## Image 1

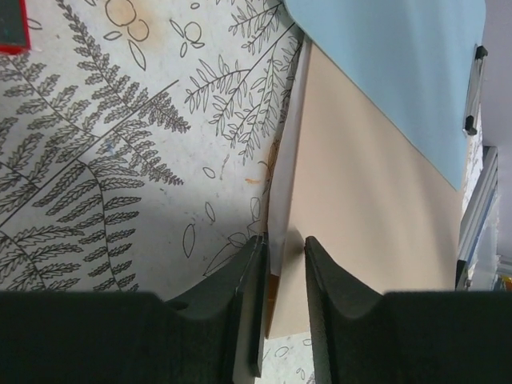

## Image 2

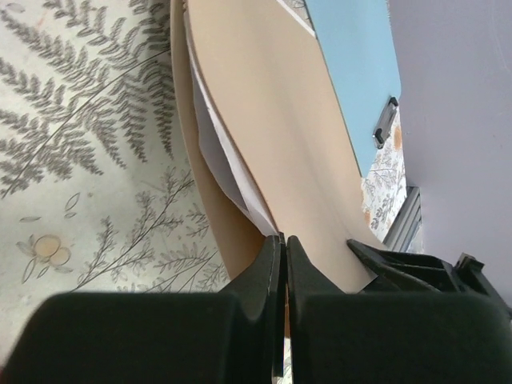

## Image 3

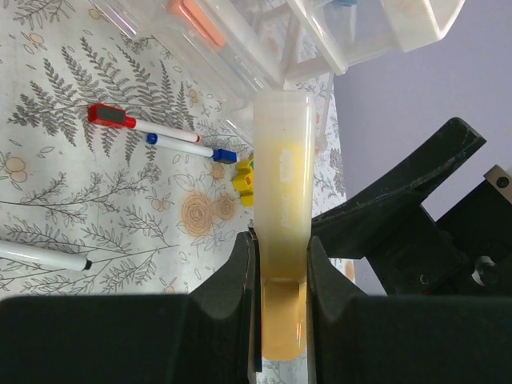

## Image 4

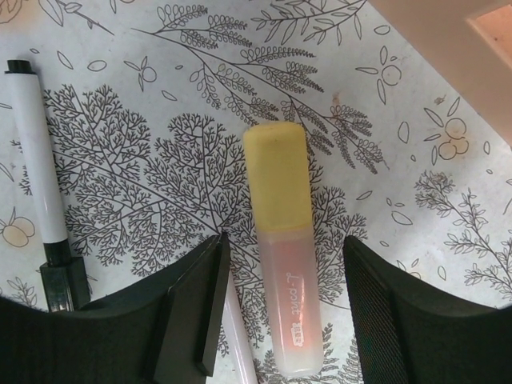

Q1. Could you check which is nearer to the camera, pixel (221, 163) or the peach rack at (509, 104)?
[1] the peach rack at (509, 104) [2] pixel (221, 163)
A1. [1] the peach rack at (509, 104)

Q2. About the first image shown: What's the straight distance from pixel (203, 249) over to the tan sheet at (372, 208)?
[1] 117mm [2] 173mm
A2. [1] 117mm

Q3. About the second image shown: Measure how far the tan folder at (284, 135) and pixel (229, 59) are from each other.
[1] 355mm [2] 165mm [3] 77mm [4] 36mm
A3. [3] 77mm

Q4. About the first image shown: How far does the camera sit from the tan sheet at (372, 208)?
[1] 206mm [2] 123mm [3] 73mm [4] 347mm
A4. [1] 206mm

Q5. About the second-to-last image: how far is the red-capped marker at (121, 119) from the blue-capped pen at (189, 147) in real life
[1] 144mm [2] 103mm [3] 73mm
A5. [3] 73mm

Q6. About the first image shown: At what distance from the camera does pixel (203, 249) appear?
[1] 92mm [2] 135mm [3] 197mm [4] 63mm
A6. [2] 135mm

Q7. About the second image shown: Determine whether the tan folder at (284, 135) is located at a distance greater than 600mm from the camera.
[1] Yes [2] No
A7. [2] No

